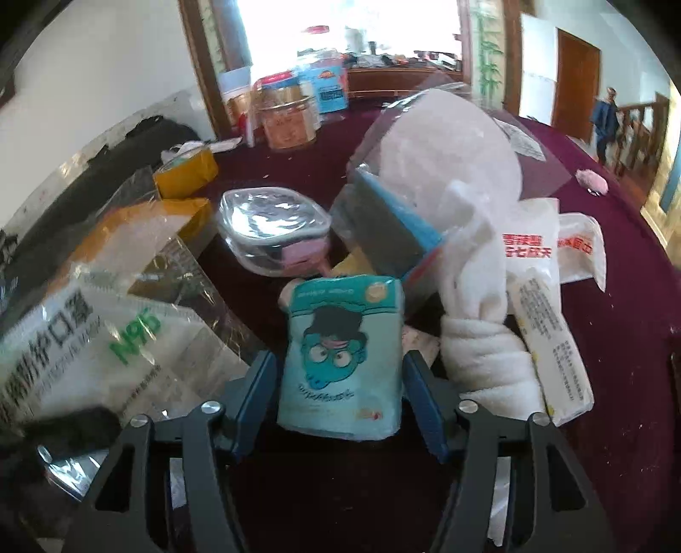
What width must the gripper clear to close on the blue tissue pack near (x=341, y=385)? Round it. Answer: It measures about 5 cm.
